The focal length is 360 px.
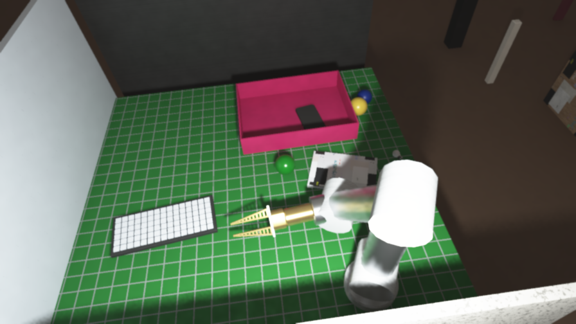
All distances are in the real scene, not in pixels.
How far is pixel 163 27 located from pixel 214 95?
0.32 meters

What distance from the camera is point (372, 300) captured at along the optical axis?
86.1 cm

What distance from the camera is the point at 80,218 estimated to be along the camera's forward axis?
1.10 meters

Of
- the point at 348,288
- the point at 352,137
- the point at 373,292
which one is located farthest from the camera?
the point at 352,137

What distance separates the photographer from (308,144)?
1242 millimetres

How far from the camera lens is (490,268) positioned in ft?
5.89

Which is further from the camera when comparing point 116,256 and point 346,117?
point 346,117

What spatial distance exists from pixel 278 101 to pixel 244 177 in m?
0.38

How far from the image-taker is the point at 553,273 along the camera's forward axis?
1763 mm

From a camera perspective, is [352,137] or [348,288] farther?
[352,137]

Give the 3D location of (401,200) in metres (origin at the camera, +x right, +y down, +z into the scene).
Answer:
(0.179, 0.060, 0.563)

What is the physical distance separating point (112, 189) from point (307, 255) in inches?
26.52

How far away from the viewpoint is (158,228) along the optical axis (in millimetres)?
1042

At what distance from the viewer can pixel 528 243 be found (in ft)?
6.13

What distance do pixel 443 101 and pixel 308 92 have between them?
5.202 ft

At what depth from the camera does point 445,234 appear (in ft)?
3.28

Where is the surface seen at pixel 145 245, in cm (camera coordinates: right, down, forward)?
(-40.3, 23.8, 101.1)
